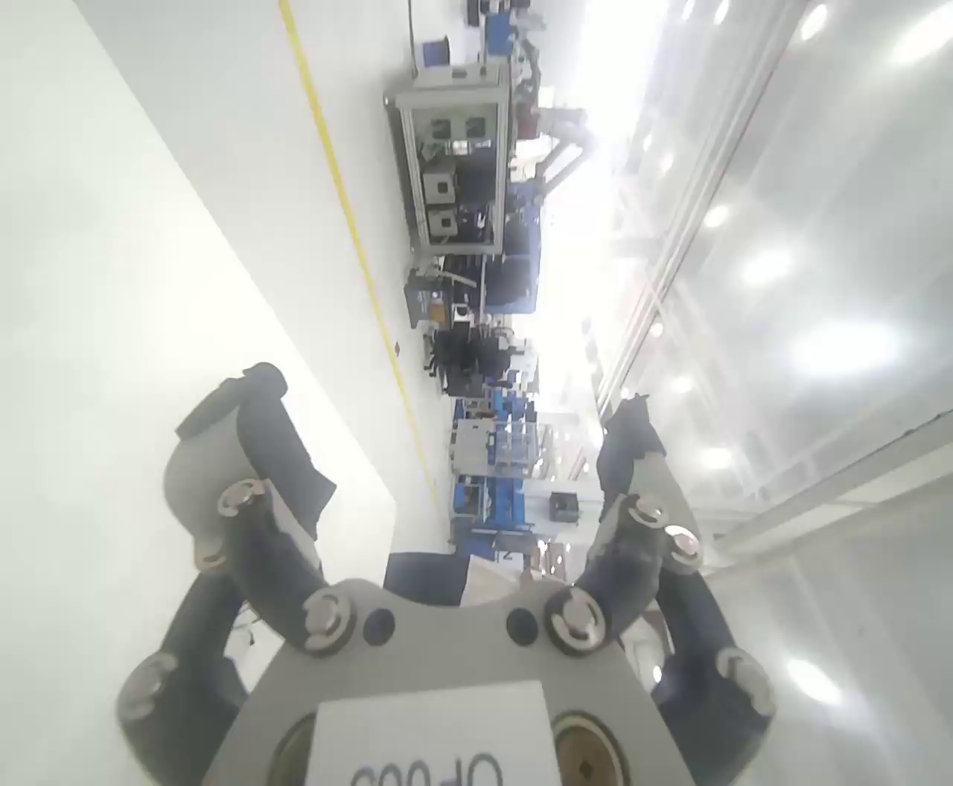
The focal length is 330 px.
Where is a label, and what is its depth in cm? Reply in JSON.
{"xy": [439, 737], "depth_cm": 4.6}
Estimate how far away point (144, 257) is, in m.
0.26
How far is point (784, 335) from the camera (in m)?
3.75
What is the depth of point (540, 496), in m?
5.64
